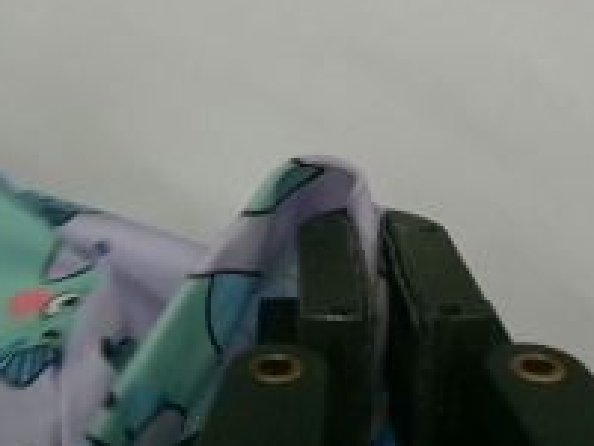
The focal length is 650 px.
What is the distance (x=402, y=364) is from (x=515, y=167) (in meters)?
0.145

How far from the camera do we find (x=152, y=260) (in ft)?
0.544

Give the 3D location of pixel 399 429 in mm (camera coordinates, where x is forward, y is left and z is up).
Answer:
(84, -13, -27)

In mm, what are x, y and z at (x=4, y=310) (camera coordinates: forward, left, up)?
(162, 73, -22)

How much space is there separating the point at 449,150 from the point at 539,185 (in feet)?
0.102

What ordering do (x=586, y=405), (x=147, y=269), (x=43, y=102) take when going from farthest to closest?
(x=43, y=102) > (x=147, y=269) > (x=586, y=405)

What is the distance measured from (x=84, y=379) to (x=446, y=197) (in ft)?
0.404

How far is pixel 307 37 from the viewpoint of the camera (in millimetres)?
253

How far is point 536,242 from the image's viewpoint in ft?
0.638

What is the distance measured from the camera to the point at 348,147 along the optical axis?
219mm

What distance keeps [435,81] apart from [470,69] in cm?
1.5

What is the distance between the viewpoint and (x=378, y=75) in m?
0.239

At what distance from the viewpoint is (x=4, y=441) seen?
0.430ft

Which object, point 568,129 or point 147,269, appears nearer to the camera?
point 147,269

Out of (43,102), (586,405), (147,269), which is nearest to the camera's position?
(586,405)

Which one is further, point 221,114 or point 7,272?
point 221,114

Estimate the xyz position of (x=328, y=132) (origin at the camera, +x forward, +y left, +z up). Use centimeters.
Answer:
(22.3, -1.1, 3.1)

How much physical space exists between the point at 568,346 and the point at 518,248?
0.033 meters

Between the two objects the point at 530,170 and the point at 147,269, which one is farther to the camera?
the point at 530,170

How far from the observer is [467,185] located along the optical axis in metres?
0.208

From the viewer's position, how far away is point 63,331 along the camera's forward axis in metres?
0.151

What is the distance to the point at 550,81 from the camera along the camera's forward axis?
9.22 inches

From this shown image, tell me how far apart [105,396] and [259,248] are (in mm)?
42
